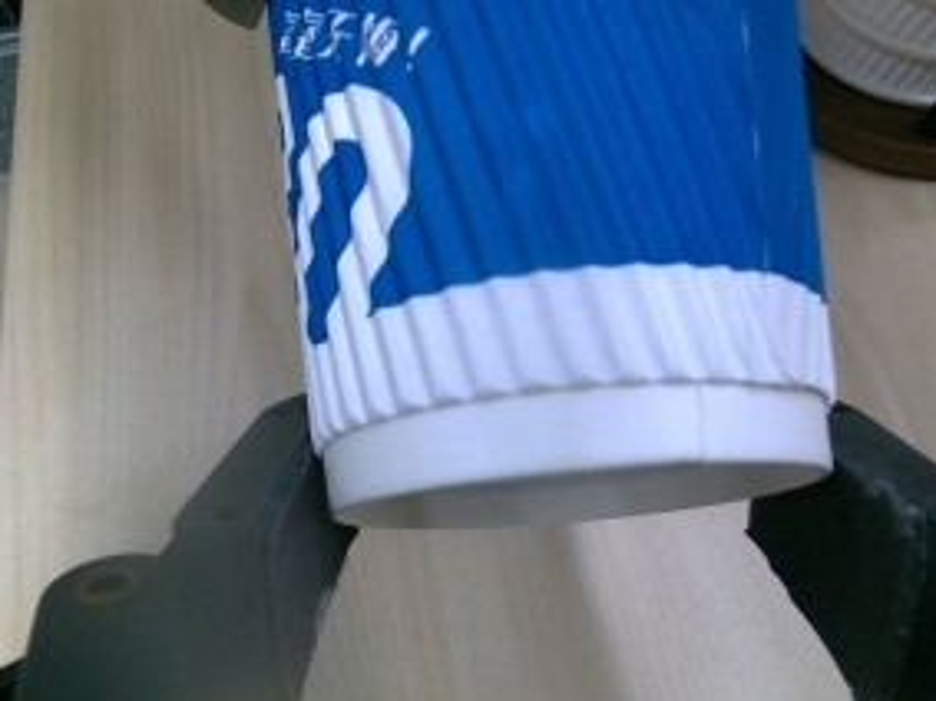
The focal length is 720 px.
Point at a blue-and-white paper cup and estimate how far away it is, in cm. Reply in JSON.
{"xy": [570, 371], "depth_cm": 6.1}
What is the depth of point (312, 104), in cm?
6.8
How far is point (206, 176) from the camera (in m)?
0.219
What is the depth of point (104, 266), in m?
0.207
